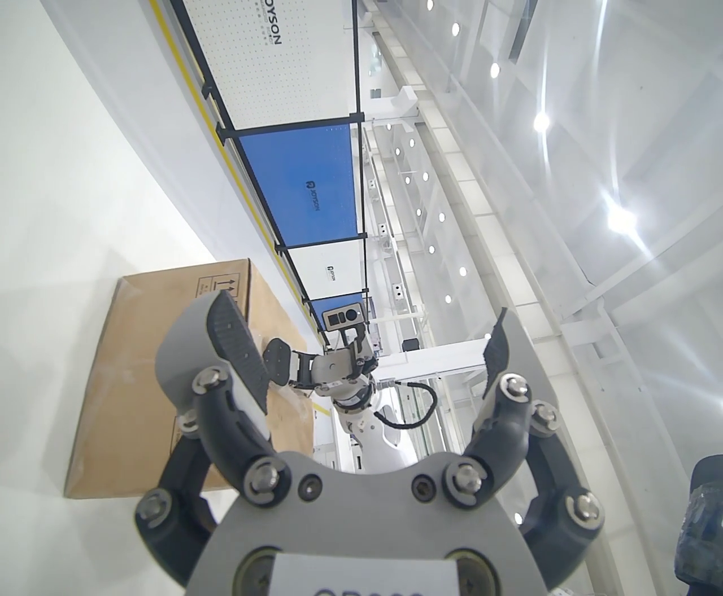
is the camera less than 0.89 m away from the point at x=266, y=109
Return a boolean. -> false
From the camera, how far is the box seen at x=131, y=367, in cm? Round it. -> about 26 cm
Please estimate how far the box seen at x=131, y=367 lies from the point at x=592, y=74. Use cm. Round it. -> about 575 cm
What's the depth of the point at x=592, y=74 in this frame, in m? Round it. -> about 3.49 m
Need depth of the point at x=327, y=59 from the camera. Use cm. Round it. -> about 183 cm
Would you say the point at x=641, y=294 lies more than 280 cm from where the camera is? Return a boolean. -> true
